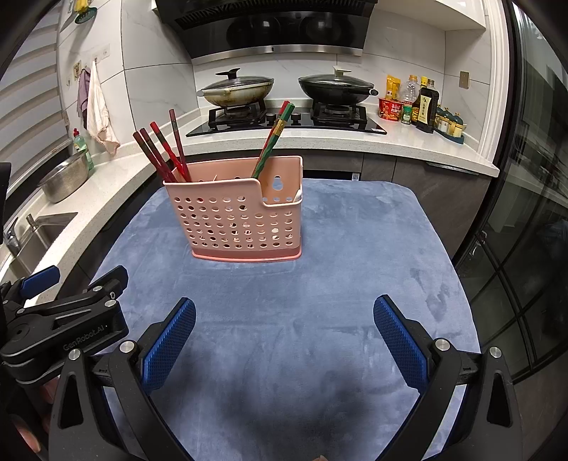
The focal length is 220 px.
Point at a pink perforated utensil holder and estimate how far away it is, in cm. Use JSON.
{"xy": [233, 216], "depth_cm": 28.9}
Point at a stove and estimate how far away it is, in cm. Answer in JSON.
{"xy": [253, 116], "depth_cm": 82.7}
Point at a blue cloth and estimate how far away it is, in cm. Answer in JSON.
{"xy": [284, 370], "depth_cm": 22.3}
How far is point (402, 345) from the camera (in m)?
0.07
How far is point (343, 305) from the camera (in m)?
0.28
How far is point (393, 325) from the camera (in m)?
0.08
